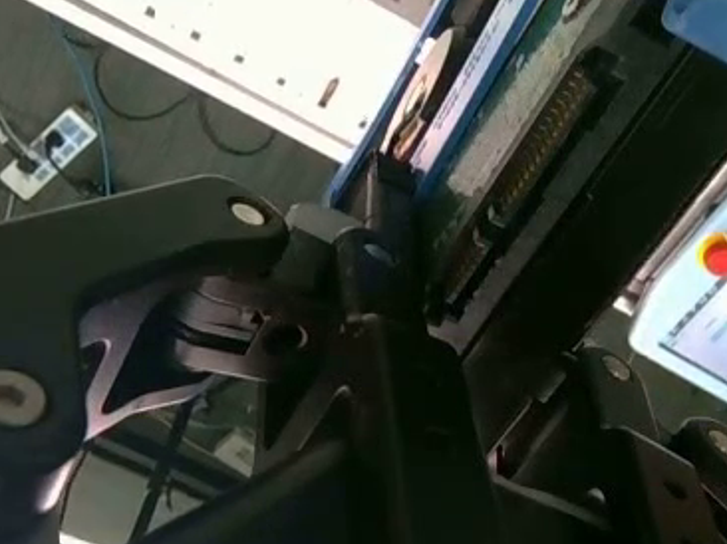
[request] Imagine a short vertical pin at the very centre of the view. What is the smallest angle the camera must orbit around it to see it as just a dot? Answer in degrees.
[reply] about 30 deg
